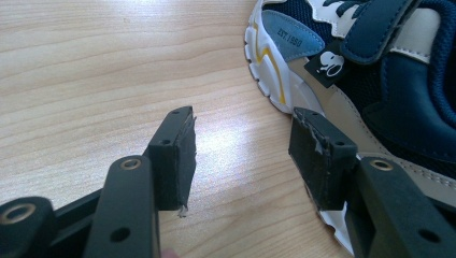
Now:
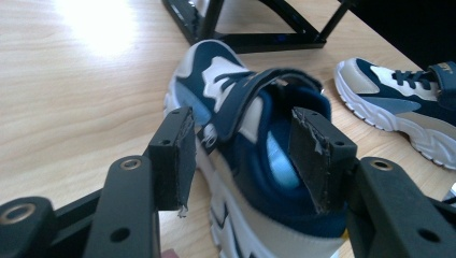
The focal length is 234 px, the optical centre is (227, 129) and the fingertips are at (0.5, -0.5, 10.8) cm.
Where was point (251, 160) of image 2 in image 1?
[412, 88]
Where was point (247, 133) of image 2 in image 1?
[409, 53]
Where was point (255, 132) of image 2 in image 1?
[426, 51]
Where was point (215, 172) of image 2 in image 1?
[324, 114]
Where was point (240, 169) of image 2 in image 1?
[386, 102]
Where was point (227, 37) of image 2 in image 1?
out of view
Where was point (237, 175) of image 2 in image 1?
[376, 111]
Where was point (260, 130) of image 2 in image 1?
[439, 47]
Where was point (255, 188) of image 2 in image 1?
[411, 125]
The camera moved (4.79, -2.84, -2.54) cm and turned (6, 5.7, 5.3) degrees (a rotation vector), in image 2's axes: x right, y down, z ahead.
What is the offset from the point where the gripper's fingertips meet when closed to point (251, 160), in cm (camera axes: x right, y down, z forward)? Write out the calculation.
Same point in image 1: (412, 88)
Lens distortion: small
Without the rotation = (412, 88) rotated by (-6, -5.7, -5.3) degrees = (371, 100)
Shift in x = 371 - 251 = 120 px
Pixels from centre = 371 - 227 = 144 px
Depth = (focal length · move right - pixels from centre · move ahead) / shift = (234 · 4.79 - 144 · (-2.54)) / 120 = (1120.86 - (-365.76)) / 120 = 1486.62 / 120 = 12.4 cm
Right of the camera = (x - centre x) · depth / focal length = (251 - 227) · 12.4 / 234 = 1.3 cm
Down from the camera = (y - centre y) · depth / focal length = (160 - 129) · 12.4 / 234 = 1.6 cm
Offset = (right, down, depth) - fingertips = (1.3, 1.6, 12.4) - (0.5, -0.5, 10.8) = (0.8, 2.1, 1.6) cm
Would closing now pinch that exact spot? no
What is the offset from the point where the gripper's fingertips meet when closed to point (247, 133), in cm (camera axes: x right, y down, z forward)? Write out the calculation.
Same point in image 1: (409, 53)
Lens distortion: small
Without the rotation = (409, 53) rotated by (-6, -5.7, -5.3) degrees = (364, 70)
Shift in x = 364 - 247 = 117 px
Pixels from centre = 364 - 227 = 137 px
Depth = (focal length · move right - pixels from centre · move ahead) / shift = (234 · 4.79 - 137 · (-2.54)) / 117 = (1120.86 - (-347.98)) / 117 = 1468.84 / 117 = 12.6 cm
Right of the camera = (x - centre x) · depth / focal length = (247 - 227) · 12.6 / 234 = 1.1 cm
Down from the camera = (y - centre y) · depth / focal length = (133 - 129) · 12.6 / 234 = 0.2 cm
Offset = (right, down, depth) - fingertips = (1.1, 0.2, 12.6) - (0.5, -0.5, 10.8) = (0.6, 0.7, 1.8) cm
Would closing now pinch that exact spot? no
